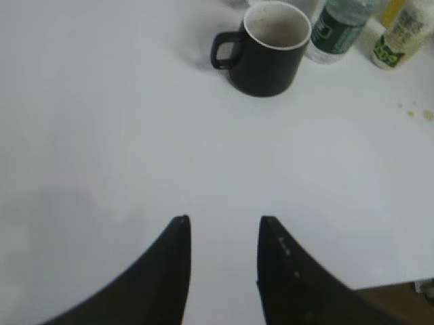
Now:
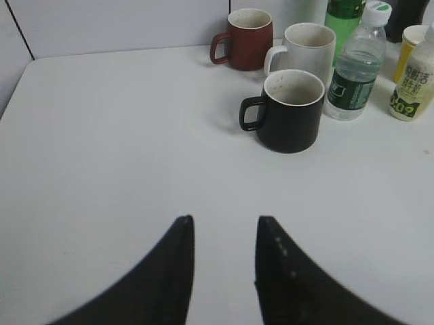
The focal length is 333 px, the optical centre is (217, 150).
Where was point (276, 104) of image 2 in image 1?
[255, 44]
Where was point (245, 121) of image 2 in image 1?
[217, 58]
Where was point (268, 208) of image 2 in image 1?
[235, 160]
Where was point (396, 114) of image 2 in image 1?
[377, 62]
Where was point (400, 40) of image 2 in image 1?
out of view
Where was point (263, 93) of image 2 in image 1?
[241, 27]
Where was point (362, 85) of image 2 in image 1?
[351, 29]
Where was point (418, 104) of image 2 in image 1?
[402, 54]
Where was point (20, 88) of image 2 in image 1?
out of view
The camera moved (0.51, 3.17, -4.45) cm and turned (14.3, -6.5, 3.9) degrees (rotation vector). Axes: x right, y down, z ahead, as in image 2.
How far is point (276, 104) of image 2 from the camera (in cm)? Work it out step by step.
In image 1: (255, 44)
Lens distortion: small
Corrected for the turn = (255, 44) rotated by (-14.3, 6.5, -3.9) degrees = (287, 126)
Disparity in y = 126 − 104 = 22 px
Pixels from centre = 126 − 150 = -24 px
Depth = (focal length × move down − pixels from centre × move ahead) ÷ disparity = (333 × 3.17 − (-24) × (-4.45)) ÷ 22 = (1055.61 − 106.8) ÷ 22 = 948.81 ÷ 22 = 43.1 cm
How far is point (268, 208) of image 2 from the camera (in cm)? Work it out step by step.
In image 1: (235, 160)
Lens distortion: small
Corrected for the turn = (235, 160) rotated by (-14.3, 6.5, -3.9) degrees = (279, 244)
Disparity in y = 244 − 208 = 36 px
Pixels from centre = 244 − 150 = 94 px
Depth = (focal length × move down − pixels from centre × move ahead) ÷ disparity = (333 × 3.17 − 94 × (-4.45)) ÷ 36 = (1055.61 − (-418.3)) ÷ 36 = 1473.91 ÷ 36 = 40.9 cm
